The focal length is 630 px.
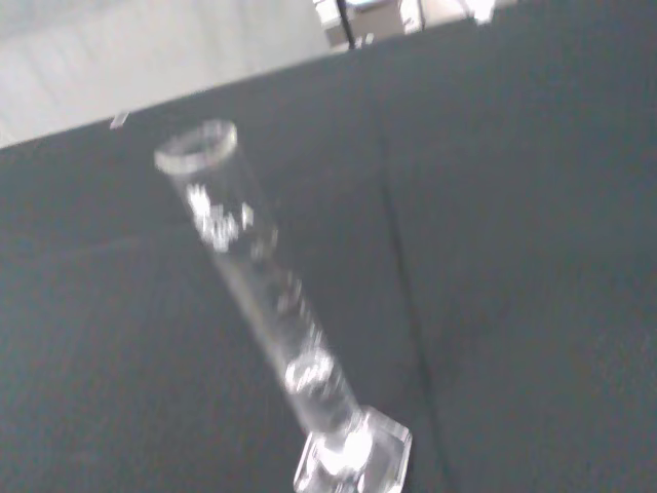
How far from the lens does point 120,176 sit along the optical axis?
699mm

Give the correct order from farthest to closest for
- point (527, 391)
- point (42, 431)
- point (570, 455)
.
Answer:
1. point (42, 431)
2. point (527, 391)
3. point (570, 455)

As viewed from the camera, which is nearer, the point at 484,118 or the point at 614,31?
the point at 484,118

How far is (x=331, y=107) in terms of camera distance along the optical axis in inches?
27.31

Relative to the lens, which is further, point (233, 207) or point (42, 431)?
point (42, 431)

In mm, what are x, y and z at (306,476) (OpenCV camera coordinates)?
(-13, 117, 323)

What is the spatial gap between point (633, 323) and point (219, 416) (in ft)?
0.795

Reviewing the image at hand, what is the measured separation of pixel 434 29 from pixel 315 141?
0.876 ft

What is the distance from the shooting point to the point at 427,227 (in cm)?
47.0

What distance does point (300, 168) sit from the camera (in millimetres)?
599

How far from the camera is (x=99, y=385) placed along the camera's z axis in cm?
43.1

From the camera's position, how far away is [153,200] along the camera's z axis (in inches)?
24.79

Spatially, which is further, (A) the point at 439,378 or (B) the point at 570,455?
(A) the point at 439,378

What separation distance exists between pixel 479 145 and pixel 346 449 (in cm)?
32.8

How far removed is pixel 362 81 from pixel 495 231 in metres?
0.341

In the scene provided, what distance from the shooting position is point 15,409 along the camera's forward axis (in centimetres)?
43.6

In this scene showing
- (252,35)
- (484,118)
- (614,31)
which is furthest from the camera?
(252,35)

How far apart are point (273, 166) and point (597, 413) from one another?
0.395 meters

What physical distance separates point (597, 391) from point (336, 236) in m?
0.232

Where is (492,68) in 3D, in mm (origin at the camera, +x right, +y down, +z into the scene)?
(168, -187, 658)

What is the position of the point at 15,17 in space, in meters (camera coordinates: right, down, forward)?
(-0.496, -0.362, 0.994)

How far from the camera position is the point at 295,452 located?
1.118 feet

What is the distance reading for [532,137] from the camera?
532 mm
